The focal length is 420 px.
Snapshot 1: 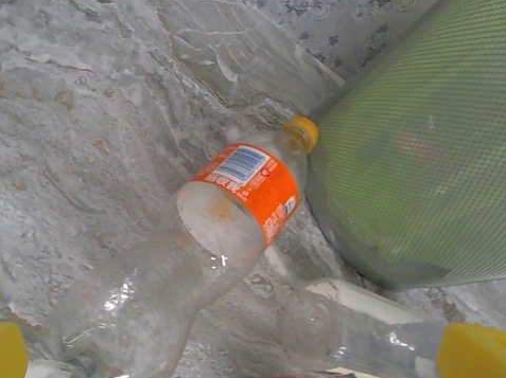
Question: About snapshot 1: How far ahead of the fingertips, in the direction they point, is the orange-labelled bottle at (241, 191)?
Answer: Approximately 16.4 centimetres

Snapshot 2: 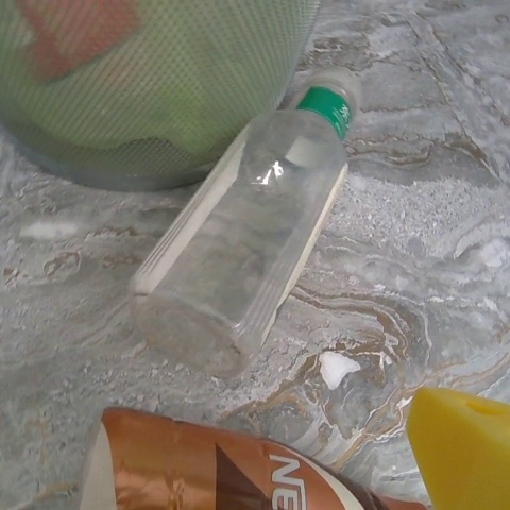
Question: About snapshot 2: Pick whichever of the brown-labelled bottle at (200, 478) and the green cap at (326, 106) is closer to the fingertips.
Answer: The brown-labelled bottle

